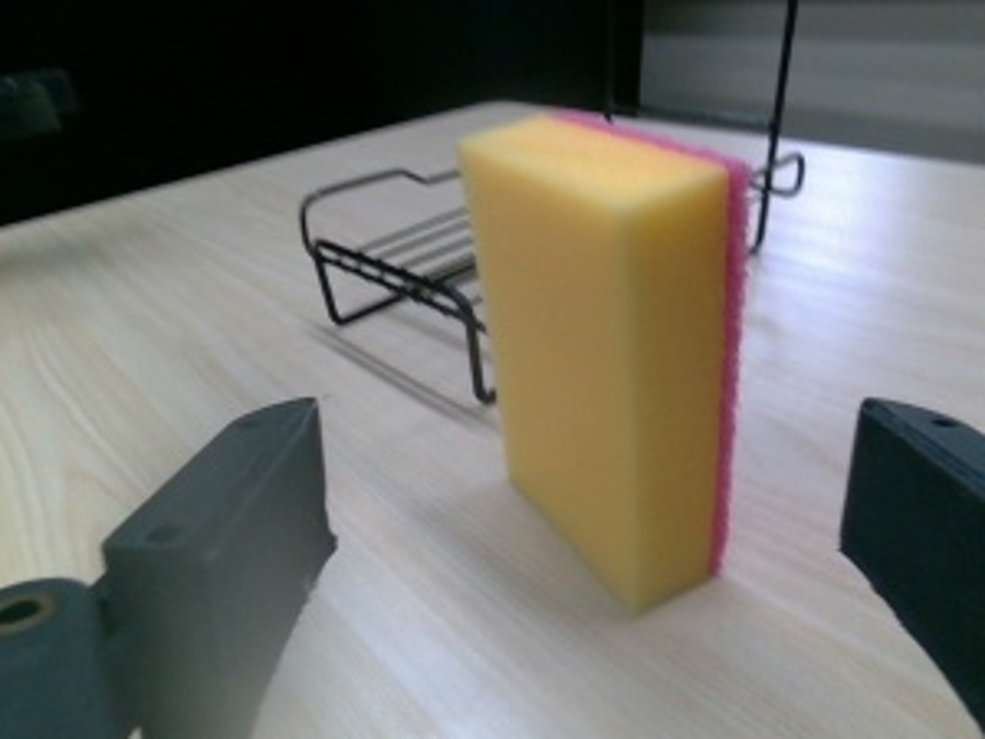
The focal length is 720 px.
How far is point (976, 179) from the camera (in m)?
0.444
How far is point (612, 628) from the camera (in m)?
0.180
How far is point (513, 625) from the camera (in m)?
0.183
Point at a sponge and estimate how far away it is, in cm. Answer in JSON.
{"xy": [605, 208], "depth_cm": 12.8}
